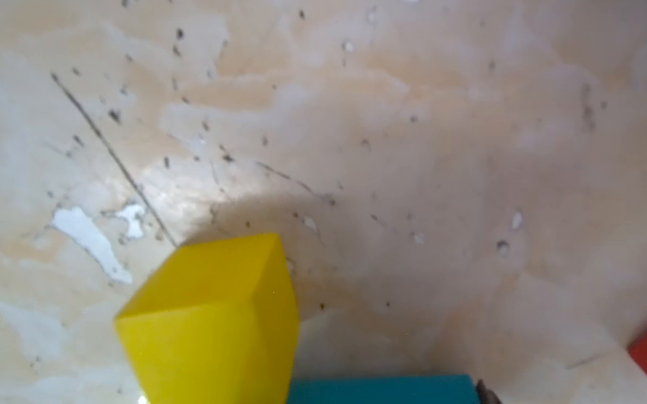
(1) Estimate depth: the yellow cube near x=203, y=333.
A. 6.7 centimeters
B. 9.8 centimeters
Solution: A
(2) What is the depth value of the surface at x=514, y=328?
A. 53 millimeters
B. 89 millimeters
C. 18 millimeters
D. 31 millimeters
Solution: B
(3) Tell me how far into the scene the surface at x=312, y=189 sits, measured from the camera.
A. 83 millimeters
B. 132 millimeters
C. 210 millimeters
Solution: A
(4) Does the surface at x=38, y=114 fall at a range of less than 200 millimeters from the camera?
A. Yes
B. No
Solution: A
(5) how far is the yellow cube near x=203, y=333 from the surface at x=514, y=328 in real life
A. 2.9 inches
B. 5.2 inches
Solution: A
